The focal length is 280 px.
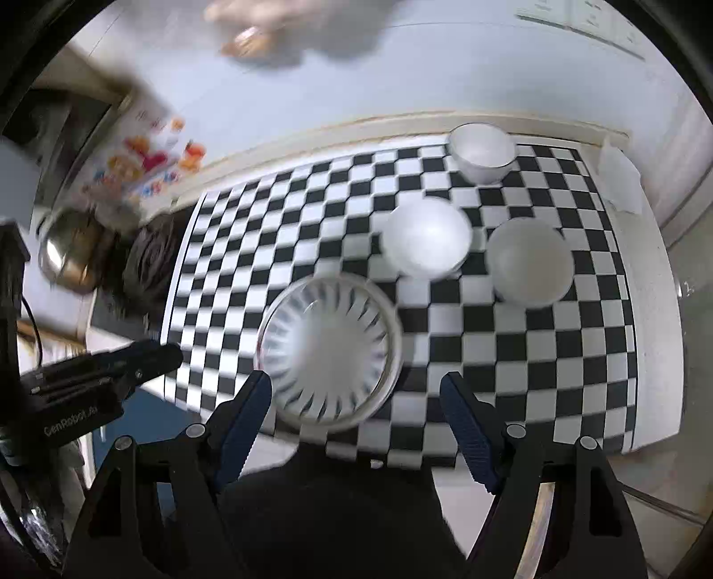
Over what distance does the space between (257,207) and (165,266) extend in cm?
28.7

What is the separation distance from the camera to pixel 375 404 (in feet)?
0.971

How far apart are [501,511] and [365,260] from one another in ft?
1.232

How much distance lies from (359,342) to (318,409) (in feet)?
0.327

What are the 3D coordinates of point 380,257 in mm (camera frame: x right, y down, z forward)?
(37, -69, 393)

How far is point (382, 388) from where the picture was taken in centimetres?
30.1

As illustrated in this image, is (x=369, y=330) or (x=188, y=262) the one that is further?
(x=188, y=262)

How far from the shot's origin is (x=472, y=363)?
12.25 inches

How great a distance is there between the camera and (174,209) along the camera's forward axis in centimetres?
66.5

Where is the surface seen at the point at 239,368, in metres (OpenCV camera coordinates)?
(-0.188, 0.103, 0.415)

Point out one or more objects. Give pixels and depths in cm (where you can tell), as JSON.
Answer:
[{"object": "small white bowl", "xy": [481, 152], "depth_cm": 37.9}, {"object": "dome-like white bowl", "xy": [426, 243], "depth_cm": 36.9}, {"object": "black cooktop", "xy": [147, 263], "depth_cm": 59.3}, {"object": "checkered mat", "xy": [513, 365], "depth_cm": 29.3}, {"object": "flower-printed bowl", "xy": [530, 263], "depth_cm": 29.3}, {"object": "metal pot", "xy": [71, 250]}]

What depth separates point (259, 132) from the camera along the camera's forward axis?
1.582 ft

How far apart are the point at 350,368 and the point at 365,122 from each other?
43.8cm

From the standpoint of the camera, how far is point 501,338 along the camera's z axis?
12.11 inches

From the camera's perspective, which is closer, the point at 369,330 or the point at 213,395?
the point at 369,330

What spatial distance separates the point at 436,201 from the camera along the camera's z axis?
1.075 feet

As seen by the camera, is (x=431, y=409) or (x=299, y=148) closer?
(x=431, y=409)

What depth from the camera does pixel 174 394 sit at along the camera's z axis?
0.450 m
